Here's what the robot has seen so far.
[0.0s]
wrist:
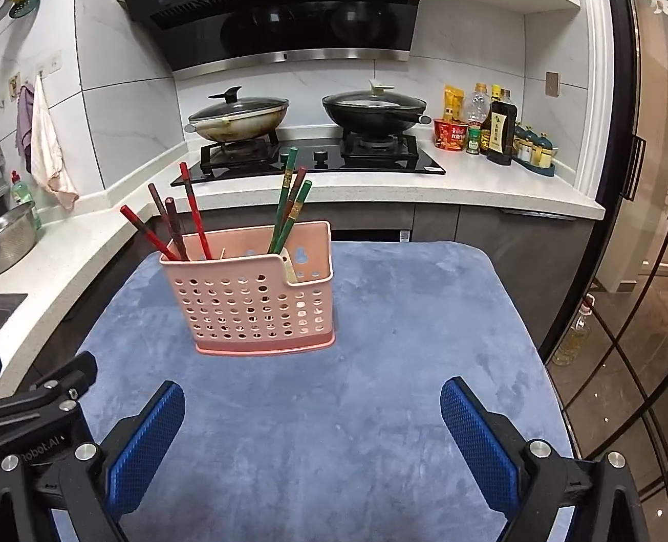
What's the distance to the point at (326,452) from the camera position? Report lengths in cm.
27.8
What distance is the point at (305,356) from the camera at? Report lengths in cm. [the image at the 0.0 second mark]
38.0
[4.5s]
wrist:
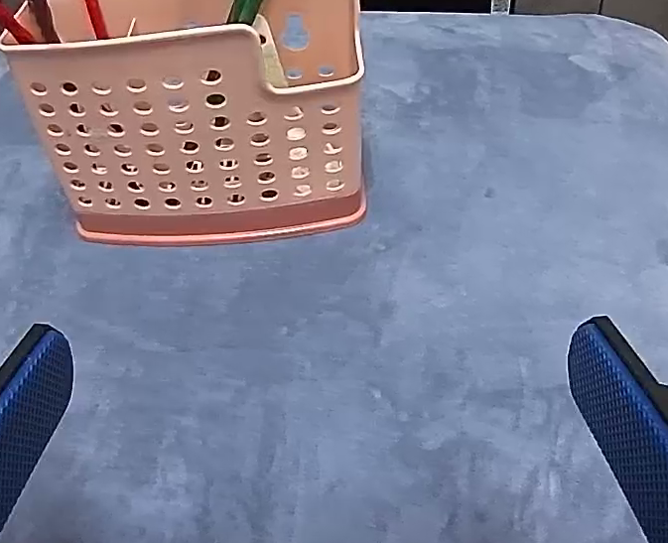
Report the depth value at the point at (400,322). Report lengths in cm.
33.0
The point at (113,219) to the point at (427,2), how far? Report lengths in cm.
51.5
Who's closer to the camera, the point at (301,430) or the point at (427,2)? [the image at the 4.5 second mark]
point at (301,430)
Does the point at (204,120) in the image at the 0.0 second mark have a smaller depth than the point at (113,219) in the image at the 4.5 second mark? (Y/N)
N
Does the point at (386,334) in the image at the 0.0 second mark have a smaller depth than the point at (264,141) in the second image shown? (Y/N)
N
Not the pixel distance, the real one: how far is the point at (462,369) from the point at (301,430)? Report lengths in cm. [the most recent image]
8.6
